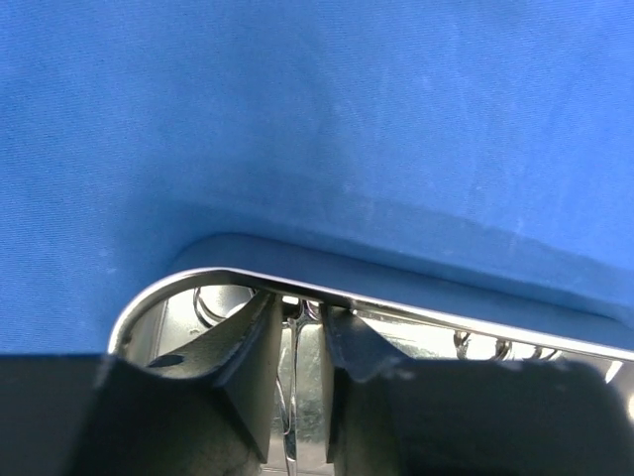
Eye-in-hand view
| further back: the surface at 289,457 or the surface at 362,135 | the surface at 289,457 |
| the surface at 303,369 depth (from camera) | 15.4 cm |
| depth gap the surface at 194,31 vs the surface at 154,388 | 7.6 cm |
| real distance the surface at 526,183 to the surface at 362,135 | 6.9 cm |
| depth reading for the surface at 526,183 | 15.0 cm |
| the surface at 535,28 camera distance | 13.1 cm |
| estimated 3D distance, the surface at 154,388 to the surface at 535,28 | 15.6 cm |
